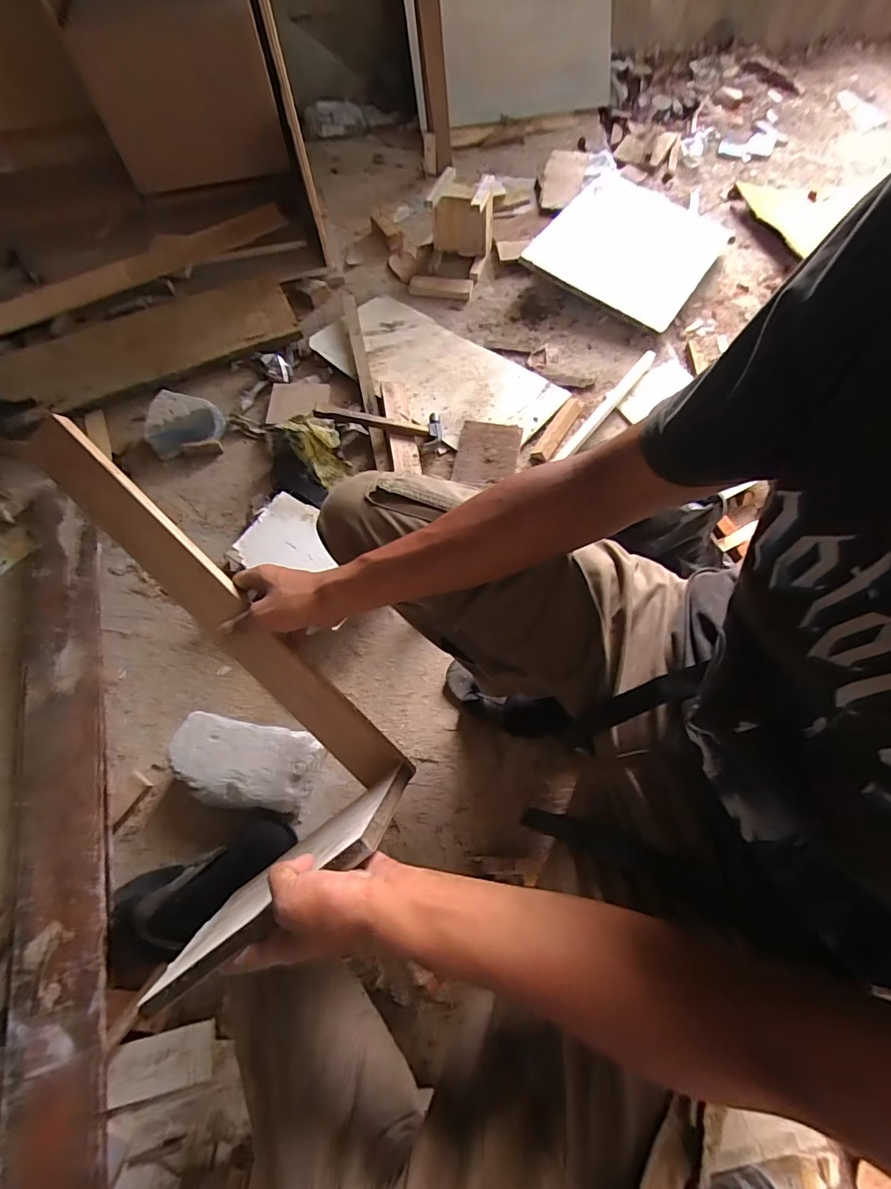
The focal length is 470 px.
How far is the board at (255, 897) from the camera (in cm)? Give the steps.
Edge pixels: (141, 997), (394, 809)
Actual size across the view ≈ 28.8 cm
Size in pixels = √((394 - 141)² + (997 - 809)²) = 315 px
Depth = focal length · actual size / size in pixels = 470 · 28.8 / 315 = 43.0 cm
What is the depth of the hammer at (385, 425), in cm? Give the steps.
Edge pixels: (313, 415), (440, 433)
Actual size across the view ≈ 25.4 cm
Size in pixels = √((440 - 313)² + (433 - 415)²) = 128 px
Depth = focal length · actual size / size in pixels = 470 · 25.4 / 128 = 93.3 cm
